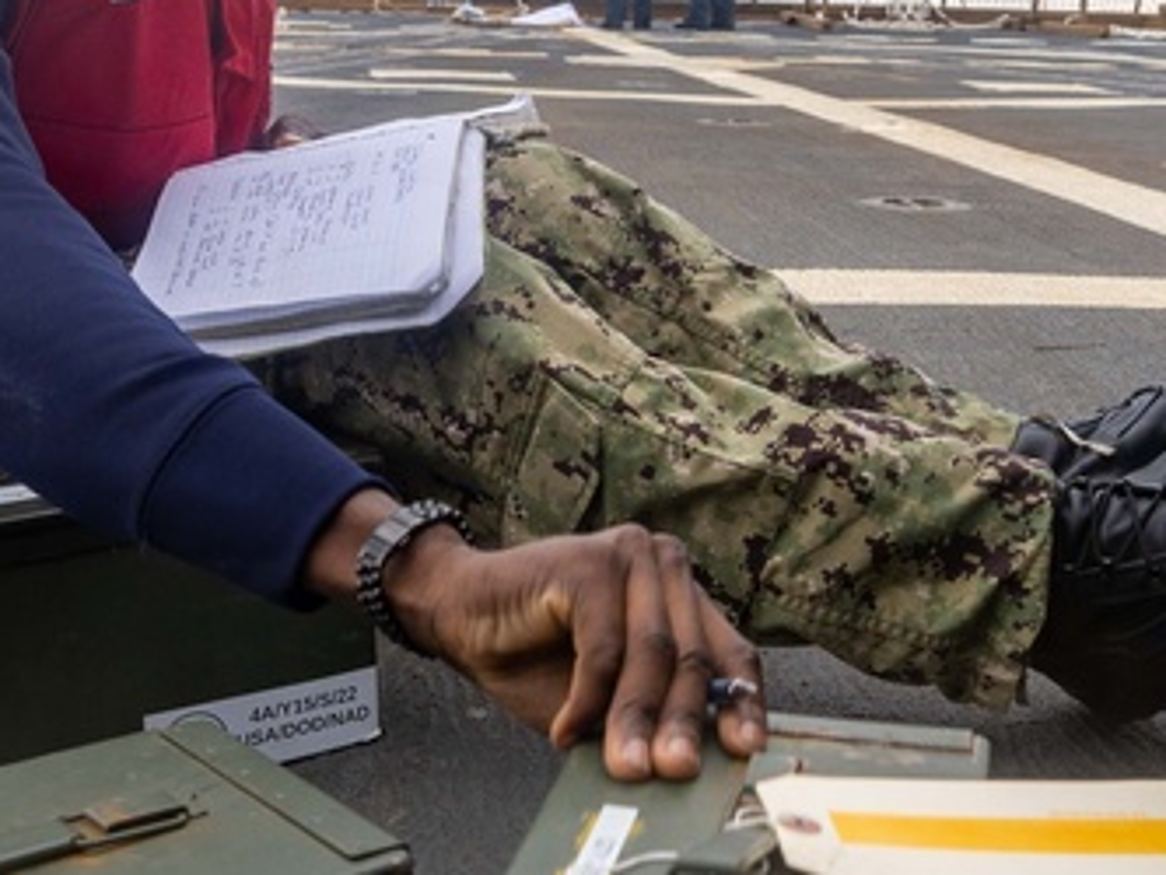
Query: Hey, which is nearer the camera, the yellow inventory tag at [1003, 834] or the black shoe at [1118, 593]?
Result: the yellow inventory tag
